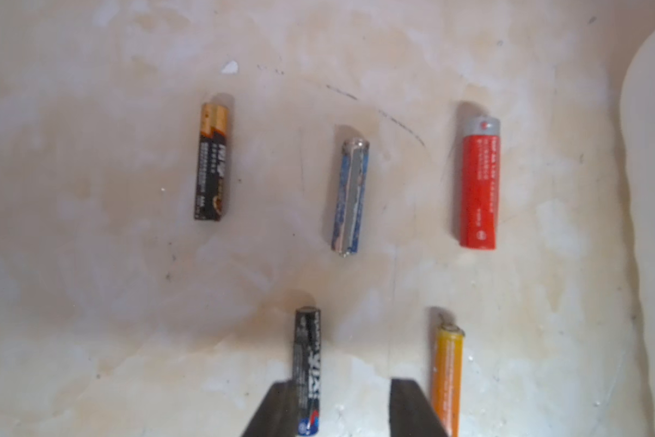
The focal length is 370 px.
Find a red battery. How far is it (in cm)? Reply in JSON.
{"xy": [478, 218], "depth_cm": 13.8}
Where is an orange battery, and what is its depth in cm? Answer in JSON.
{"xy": [446, 386], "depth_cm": 13.7}
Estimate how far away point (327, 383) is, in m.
0.14
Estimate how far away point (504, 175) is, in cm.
15.2
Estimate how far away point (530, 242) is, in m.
0.15
